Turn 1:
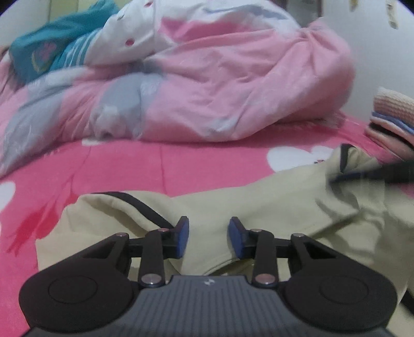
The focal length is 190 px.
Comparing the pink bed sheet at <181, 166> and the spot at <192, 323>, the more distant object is the pink bed sheet at <181, 166>.
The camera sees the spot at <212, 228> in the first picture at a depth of 14.3 centimeters.
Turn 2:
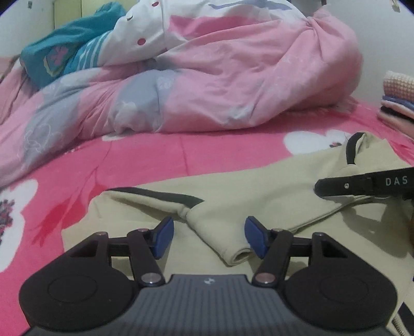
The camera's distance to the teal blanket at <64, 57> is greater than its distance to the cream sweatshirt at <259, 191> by 18.1 centimeters.
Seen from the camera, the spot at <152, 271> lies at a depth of 6.4 centimeters.
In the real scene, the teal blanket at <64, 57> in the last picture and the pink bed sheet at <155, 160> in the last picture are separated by 46.8 centimeters, point to point.
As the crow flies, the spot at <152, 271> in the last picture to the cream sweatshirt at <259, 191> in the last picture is 12.9 centimeters.
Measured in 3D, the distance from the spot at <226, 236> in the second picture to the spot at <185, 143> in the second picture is 20.2 centimeters.
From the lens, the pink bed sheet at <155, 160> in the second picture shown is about 27.0 centimeters away.
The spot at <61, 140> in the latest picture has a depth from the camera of 30.8 centimeters.
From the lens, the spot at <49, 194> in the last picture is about 21.8 centimeters away.
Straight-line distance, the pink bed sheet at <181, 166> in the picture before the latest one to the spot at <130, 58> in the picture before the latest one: 33.5 centimeters.
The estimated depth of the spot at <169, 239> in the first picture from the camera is 9.8 centimeters.
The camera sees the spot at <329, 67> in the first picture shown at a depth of 25.9 centimeters.
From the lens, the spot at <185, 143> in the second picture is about 30.2 centimeters away.
